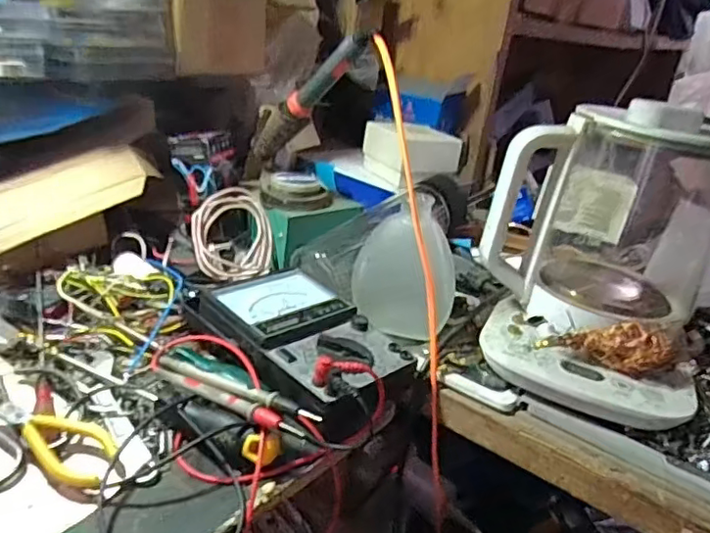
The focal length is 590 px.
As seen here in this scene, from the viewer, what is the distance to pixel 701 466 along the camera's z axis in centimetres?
43.2

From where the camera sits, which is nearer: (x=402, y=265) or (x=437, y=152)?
(x=402, y=265)

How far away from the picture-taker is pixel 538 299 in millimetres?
543

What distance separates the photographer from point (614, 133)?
0.491 meters

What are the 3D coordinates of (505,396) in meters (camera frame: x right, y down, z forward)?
(0.122, 0.105, 0.485)

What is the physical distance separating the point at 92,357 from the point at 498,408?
33.3 cm

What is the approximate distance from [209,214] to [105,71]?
16.8 centimetres

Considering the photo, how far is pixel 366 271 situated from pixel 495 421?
172 millimetres

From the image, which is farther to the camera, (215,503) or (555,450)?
(555,450)

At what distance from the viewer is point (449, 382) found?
0.505 m

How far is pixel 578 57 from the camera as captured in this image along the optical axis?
1.522 m

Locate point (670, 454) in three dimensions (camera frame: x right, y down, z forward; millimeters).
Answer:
(227, 135, 436)

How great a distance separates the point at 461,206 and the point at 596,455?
308mm

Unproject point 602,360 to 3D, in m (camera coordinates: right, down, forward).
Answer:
(0.199, 0.075, 0.485)

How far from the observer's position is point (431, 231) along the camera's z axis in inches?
20.85

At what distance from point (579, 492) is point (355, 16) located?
2.512ft

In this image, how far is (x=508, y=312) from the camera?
0.548 metres

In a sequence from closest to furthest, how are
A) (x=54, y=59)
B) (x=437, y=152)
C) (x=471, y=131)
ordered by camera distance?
(x=54, y=59), (x=437, y=152), (x=471, y=131)

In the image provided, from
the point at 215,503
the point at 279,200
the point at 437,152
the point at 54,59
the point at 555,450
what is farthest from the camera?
the point at 437,152

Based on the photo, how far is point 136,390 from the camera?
1.494 feet

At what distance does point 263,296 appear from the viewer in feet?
1.712

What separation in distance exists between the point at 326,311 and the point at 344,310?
1.8cm

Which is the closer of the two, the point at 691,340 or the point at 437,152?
the point at 691,340
